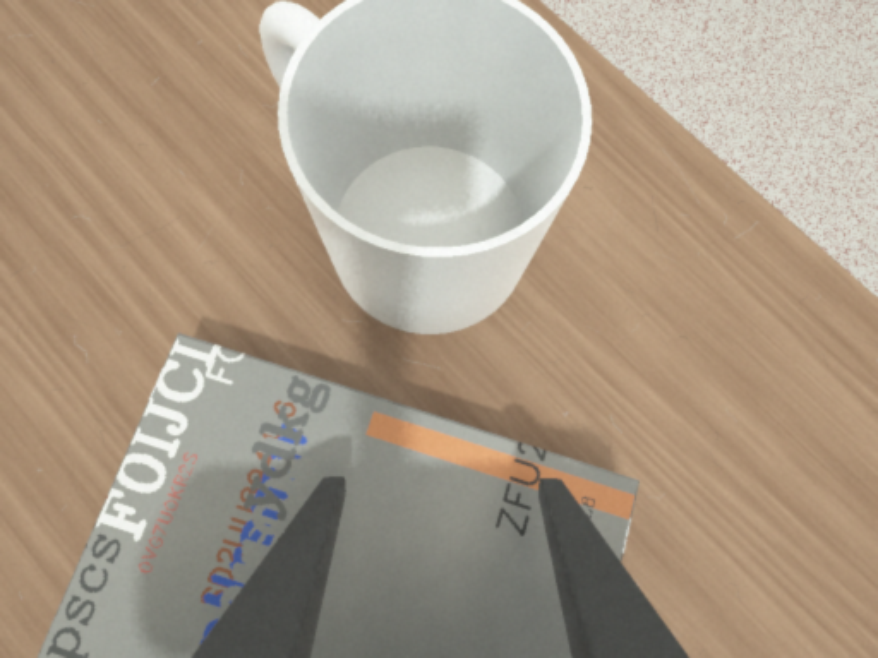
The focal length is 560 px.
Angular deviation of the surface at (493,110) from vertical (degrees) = 0 deg
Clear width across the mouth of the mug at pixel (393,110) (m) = 0.067 metres
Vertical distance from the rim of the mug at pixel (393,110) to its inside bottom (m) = 0.071 metres
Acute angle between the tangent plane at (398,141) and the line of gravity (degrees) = 1 deg
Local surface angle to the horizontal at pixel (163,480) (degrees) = 0 deg
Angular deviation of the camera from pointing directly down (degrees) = 13 deg
